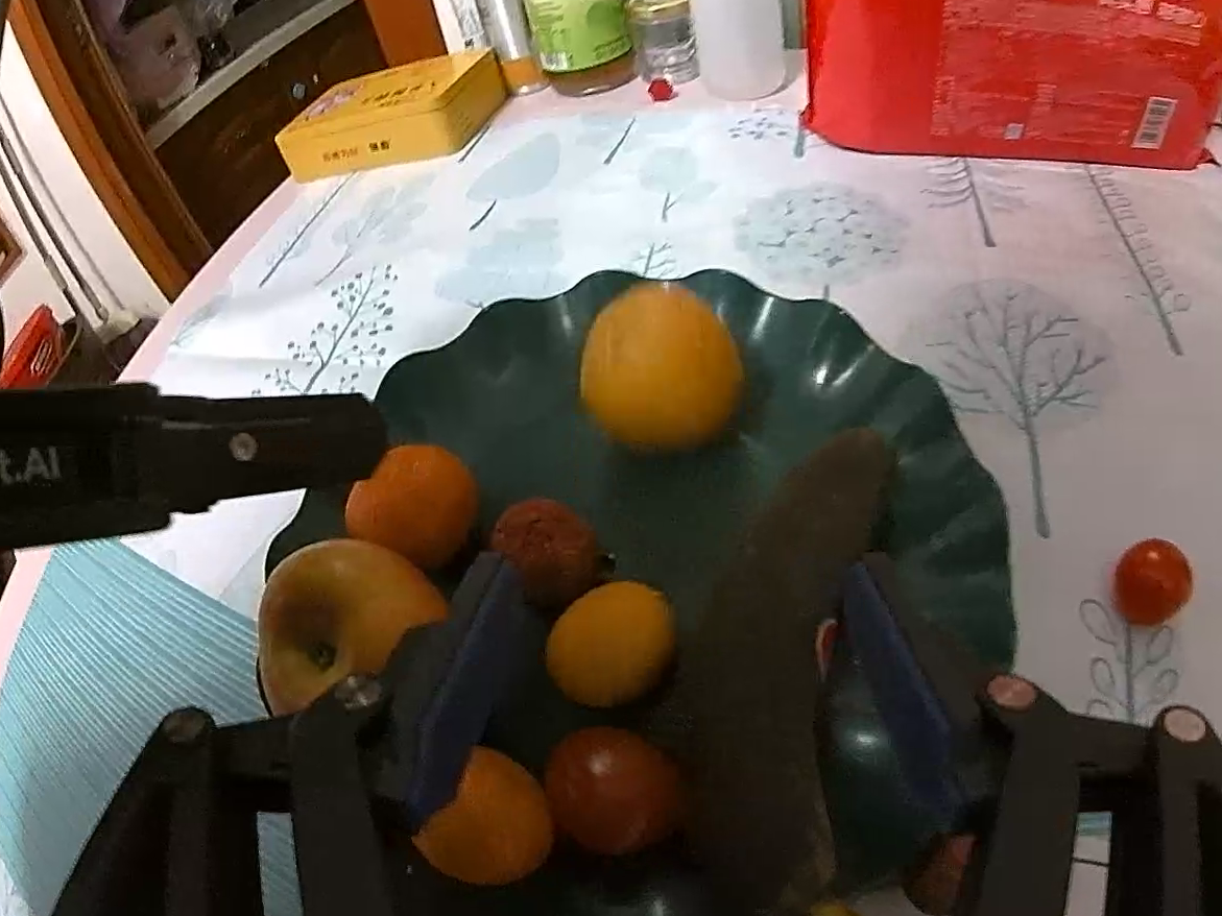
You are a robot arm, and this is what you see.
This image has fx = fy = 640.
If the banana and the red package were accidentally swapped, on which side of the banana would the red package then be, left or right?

left

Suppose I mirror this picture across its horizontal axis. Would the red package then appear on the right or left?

right

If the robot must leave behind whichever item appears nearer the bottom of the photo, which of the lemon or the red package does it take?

the red package

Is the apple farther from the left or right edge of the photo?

right

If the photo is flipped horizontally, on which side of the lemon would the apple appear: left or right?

right

